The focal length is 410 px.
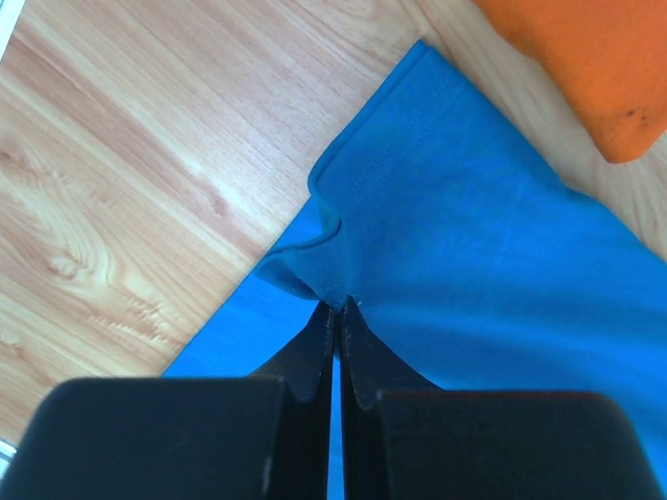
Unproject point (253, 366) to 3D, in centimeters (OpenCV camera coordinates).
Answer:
(-5.3, 6.9, 24.6)

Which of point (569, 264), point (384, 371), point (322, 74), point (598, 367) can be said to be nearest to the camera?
point (384, 371)

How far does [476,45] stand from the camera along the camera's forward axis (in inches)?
6.41

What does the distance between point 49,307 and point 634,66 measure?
0.990 ft

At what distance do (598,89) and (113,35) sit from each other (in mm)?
192

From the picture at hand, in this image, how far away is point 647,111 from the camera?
13.6 cm

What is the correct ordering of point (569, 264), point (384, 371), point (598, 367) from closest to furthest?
point (384, 371) → point (569, 264) → point (598, 367)

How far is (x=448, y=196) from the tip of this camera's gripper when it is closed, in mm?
80

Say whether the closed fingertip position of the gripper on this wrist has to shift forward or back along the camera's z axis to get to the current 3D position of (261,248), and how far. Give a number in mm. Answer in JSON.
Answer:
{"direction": "forward", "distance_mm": 59}

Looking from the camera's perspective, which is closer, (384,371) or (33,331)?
(384,371)

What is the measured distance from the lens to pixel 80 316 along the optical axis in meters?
0.236

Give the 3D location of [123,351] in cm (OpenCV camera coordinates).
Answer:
(-13.2, 6.0, 24.5)

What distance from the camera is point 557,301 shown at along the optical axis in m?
0.207

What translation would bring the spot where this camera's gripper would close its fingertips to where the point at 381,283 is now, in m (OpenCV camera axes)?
(0.023, -0.004, 0.068)

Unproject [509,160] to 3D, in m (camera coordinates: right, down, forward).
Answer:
(0.074, -0.040, 0.177)

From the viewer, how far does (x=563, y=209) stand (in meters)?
0.183

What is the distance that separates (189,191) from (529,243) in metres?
0.167

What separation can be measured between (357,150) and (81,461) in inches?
6.70

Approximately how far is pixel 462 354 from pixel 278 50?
0.183 meters

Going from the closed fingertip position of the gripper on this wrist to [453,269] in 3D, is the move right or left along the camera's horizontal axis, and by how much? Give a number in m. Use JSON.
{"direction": "right", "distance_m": 0.059}

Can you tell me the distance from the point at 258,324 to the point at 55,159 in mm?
132

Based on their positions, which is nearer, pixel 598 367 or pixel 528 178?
pixel 528 178

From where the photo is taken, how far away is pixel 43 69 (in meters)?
0.180

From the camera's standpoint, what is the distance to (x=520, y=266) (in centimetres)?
20.1

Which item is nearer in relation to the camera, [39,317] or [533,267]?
[533,267]

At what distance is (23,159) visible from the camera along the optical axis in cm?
19.9

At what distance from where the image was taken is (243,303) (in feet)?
0.734
